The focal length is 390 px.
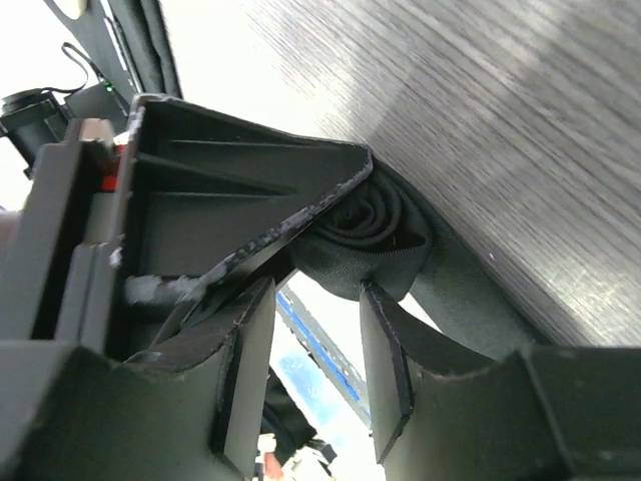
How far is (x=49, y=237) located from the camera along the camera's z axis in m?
0.098

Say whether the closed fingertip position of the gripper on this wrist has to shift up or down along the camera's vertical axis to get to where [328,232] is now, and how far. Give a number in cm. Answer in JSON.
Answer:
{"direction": "up", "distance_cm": 2.1}

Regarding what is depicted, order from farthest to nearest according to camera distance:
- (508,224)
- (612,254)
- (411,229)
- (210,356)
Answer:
1. (411,229)
2. (508,224)
3. (612,254)
4. (210,356)

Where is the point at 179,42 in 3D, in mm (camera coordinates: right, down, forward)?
(-90, -125, 246)

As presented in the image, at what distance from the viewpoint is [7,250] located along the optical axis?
4.02 inches

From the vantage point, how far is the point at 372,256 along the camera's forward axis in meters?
0.140

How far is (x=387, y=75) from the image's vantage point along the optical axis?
0.399 ft

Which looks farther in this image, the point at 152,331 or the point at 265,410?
the point at 265,410

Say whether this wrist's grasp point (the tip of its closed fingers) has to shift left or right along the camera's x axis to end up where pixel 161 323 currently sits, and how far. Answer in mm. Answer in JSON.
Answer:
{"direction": "left", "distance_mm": 39}

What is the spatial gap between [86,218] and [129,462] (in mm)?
87

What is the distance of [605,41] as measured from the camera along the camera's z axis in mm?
73

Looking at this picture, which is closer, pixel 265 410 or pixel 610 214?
pixel 610 214

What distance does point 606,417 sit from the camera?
0.103ft

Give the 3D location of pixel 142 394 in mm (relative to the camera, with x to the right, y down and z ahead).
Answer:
(-22, 19, 48)

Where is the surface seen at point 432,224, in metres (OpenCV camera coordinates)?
(0.040, -0.005, 0.141)

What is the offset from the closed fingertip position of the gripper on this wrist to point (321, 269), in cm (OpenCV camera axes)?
(0.2, -0.7, 0.3)

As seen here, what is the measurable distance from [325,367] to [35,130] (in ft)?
1.281

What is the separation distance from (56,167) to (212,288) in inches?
2.18

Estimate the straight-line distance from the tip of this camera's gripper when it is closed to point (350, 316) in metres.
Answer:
0.128

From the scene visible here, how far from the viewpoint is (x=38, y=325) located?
0.089 metres

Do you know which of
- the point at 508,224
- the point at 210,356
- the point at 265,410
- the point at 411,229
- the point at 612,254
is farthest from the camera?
the point at 265,410

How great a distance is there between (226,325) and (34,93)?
0.467 metres

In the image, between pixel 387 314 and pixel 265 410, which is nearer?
pixel 387 314

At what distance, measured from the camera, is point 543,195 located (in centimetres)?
10.1

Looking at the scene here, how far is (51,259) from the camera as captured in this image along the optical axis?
0.313 feet

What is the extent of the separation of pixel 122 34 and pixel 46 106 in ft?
0.570

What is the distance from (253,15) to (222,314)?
0.421ft
